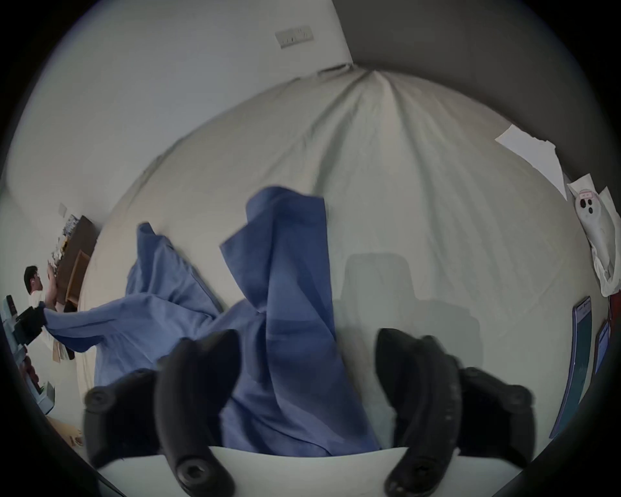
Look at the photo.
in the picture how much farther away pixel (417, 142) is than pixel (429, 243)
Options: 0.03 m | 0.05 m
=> 0.05 m
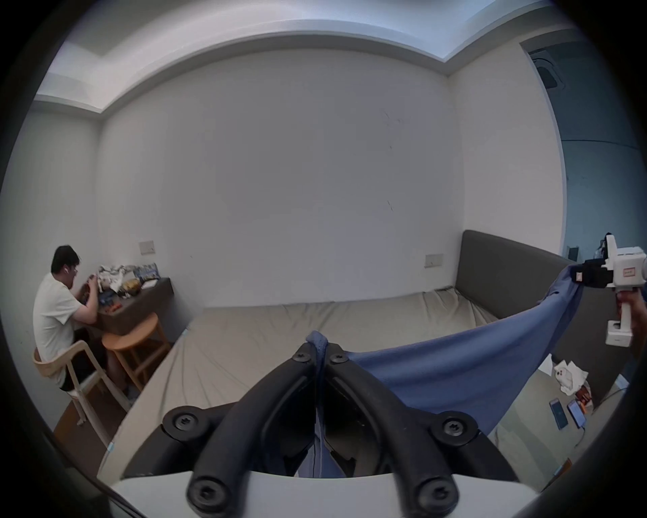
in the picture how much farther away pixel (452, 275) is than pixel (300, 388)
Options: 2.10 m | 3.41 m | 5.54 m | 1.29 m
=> 1.29 m
